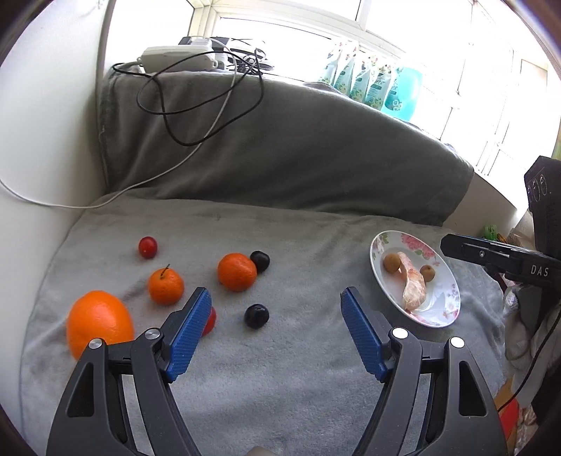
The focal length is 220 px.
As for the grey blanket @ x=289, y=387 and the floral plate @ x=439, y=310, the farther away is the floral plate.
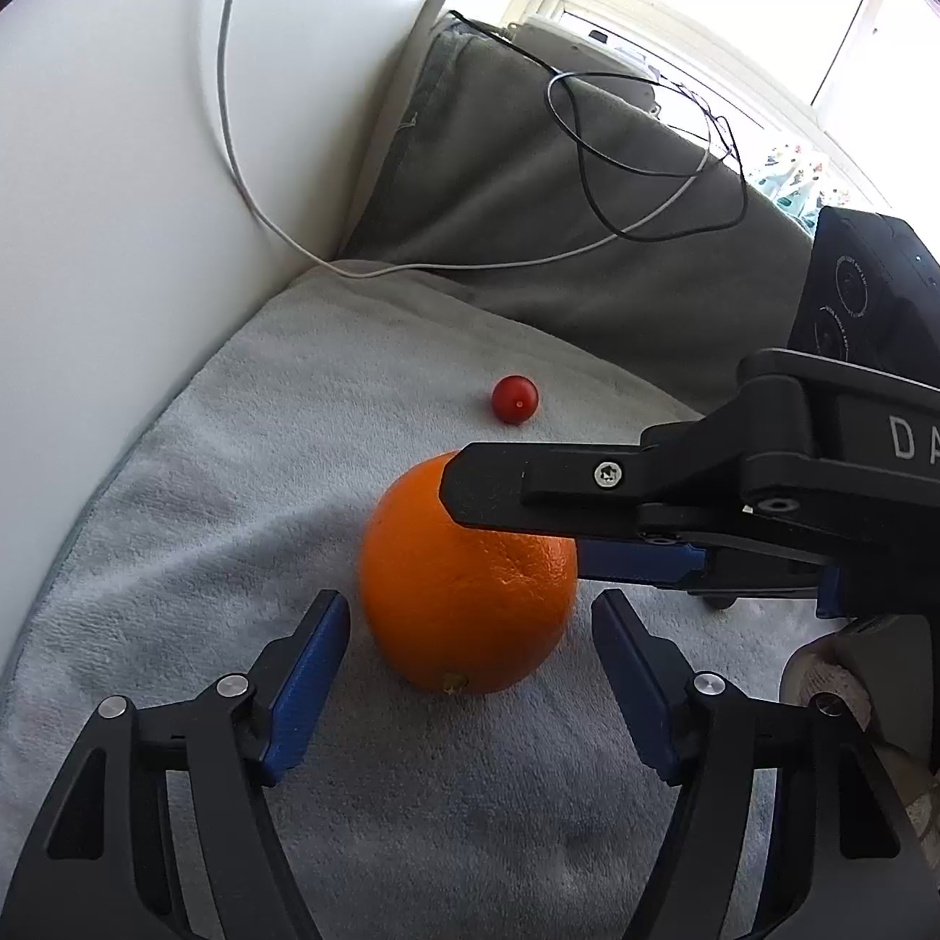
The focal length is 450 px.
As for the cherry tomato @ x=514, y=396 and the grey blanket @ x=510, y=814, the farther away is the cherry tomato.
